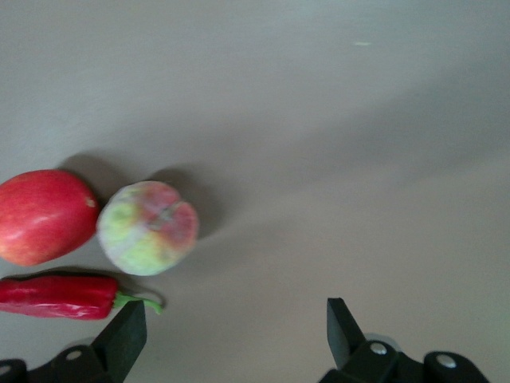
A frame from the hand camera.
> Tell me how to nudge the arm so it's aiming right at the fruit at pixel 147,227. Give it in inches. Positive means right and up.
(-2.6, 1.1)
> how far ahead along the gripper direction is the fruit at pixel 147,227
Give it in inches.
2.3
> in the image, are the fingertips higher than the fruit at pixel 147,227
no
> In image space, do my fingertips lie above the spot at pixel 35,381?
yes
